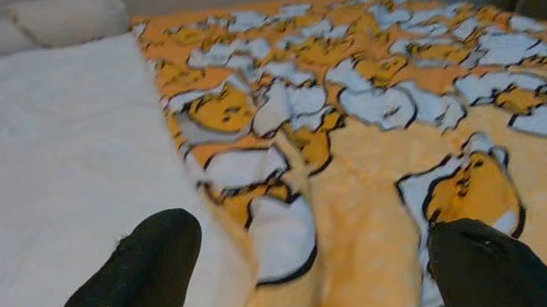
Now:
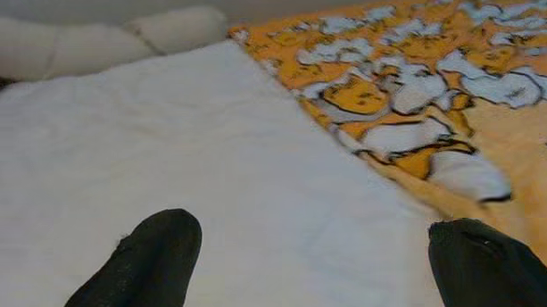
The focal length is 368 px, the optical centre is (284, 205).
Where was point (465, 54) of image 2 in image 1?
[356, 64]
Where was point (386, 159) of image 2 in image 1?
[220, 197]
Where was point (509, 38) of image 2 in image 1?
[408, 47]
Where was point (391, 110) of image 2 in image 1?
[250, 130]
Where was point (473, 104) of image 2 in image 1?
[344, 124]
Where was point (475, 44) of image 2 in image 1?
[374, 51]
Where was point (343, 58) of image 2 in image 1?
[230, 63]
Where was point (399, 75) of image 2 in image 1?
[271, 88]
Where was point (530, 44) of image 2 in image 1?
[425, 54]
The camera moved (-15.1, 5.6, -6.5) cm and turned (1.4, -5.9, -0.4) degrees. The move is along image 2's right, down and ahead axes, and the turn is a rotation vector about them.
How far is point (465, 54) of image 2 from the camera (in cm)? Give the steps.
In image 1: (356, 64)
Lens distortion: small
With the camera's turn undone = (356, 64) rotated by (-1.4, 5.9, 0.4) degrees = (396, 71)
Parallax in x = 396 - 465 = -69 px
Pixels from centre = 396 - 284 = 112 px
Depth = (focal length * move right - pixels from centre * move ahead) / parallax = (368 * (-15.1) - 112 * (-6.5)) / (-69) = (-5556.8 - (-728)) / (-69) = -4828.8 / (-69) = 70.0 cm
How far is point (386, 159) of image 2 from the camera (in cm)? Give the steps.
In image 1: (220, 197)
Lens distortion: small
With the camera's turn undone = (220, 197) rotated by (-1.4, 5.9, 0.4) degrees = (259, 206)
Parallax in x = 259 - 386 = -127 px
Pixels from centre = 259 - 284 = -25 px
Depth = (focal length * move right - pixels from centre * move ahead) / parallax = (368 * (-15.1) - (-25) * (-6.5)) / (-127) = (-5556.8 - 162.5) / (-127) = -5719.3 / (-127) = 45.0 cm
